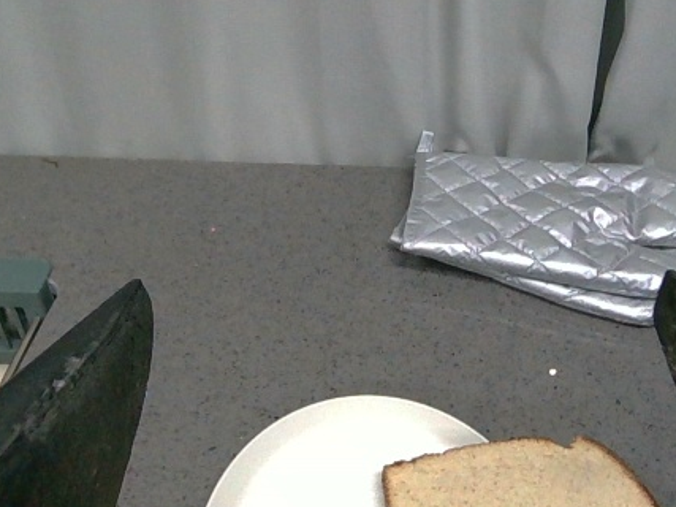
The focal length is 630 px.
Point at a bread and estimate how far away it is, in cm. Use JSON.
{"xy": [529, 499], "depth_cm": 32.5}
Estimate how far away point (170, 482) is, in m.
0.361
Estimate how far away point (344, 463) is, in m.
0.370
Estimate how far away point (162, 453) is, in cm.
37.5
